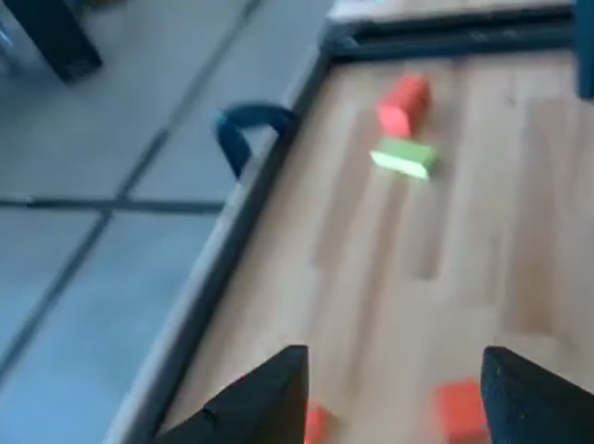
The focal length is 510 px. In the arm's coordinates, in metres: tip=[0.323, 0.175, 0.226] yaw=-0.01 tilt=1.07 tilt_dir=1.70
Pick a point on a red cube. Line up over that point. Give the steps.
Red cube: at (460, 411)
Where the gripper would land: below the image
Gap right in the image ≈ 0.002 m
Gap up in the image ≈ 0.089 m
Image right, in the arm's axes = (cos(yaw), sin(yaw)) = (cos(-0.01), sin(-0.01)) = (1.000, -0.010)
Image up, in the arm's axes = (-sin(yaw), cos(yaw)) = (0.010, 1.000)
Move = gap right * image right + gap up * image up = 0.002 * (1.000, -0.010) + 0.089 * (0.010, 1.000) = (0.003, 0.089) m
New position = tip + move = (0.323, 0.175) + (0.003, 0.089) = (0.326, 0.264) m
Length of the move = sqrt(0.003^2 + 0.089^2) = 0.089 m
Already lined up (within 0.02 m)? 0.089 >= 0.02, so no
